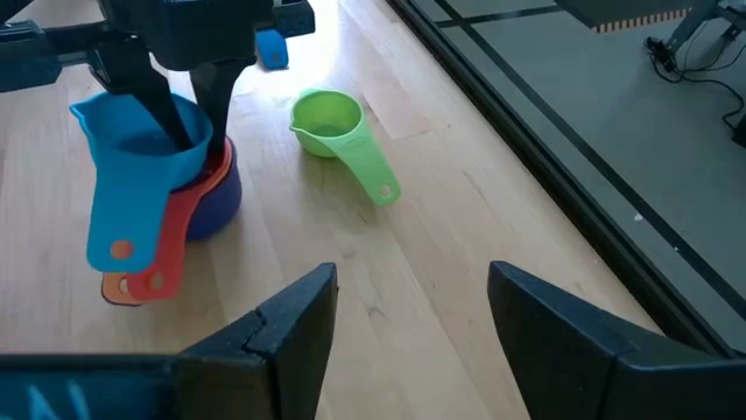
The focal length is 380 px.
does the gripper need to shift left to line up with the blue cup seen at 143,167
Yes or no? Yes
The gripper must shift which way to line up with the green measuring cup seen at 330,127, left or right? My answer: left.
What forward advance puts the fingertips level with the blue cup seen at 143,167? Roughly 0.117 metres.
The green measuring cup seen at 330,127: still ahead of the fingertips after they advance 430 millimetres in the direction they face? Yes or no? No
